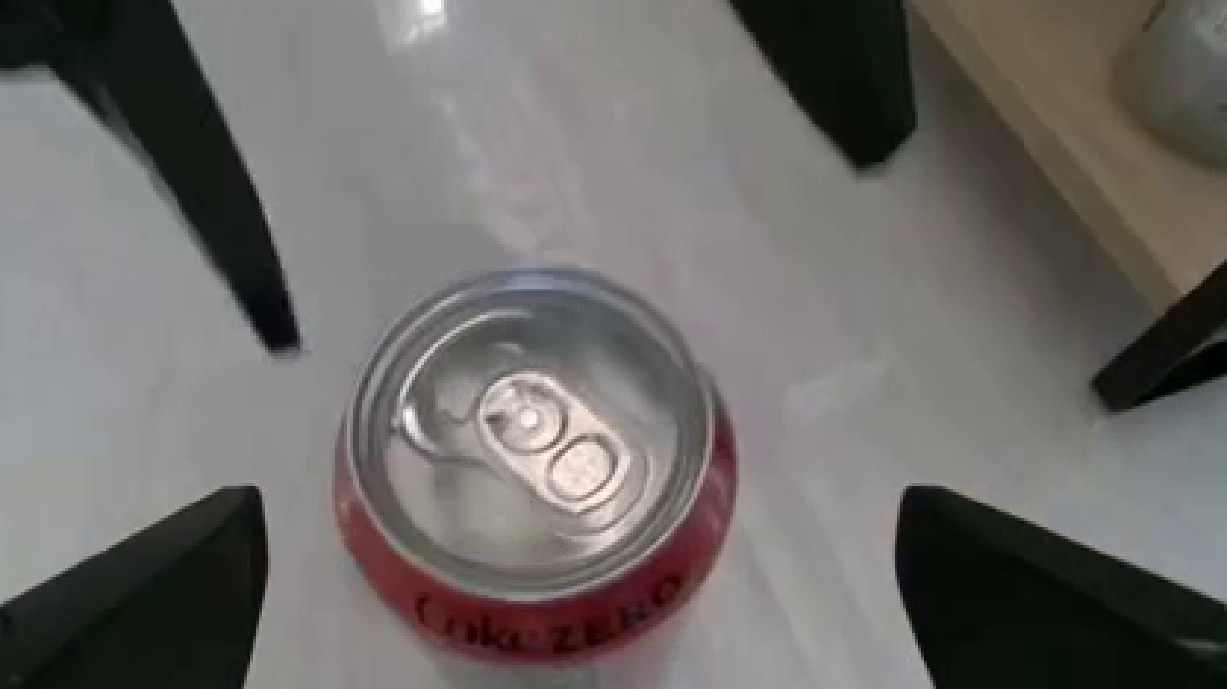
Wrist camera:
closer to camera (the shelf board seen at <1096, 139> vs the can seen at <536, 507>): The can
